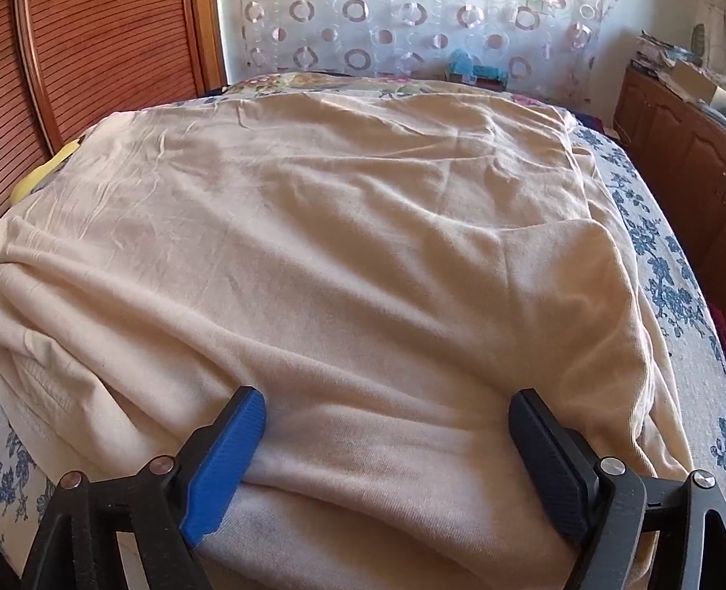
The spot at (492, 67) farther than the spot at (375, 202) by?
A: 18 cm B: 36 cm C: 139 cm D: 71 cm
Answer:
C
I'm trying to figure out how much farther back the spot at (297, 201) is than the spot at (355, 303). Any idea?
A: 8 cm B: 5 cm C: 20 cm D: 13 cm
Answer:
B
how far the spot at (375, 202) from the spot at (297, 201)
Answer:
5 cm
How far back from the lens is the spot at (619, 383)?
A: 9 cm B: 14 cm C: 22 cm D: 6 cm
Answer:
A
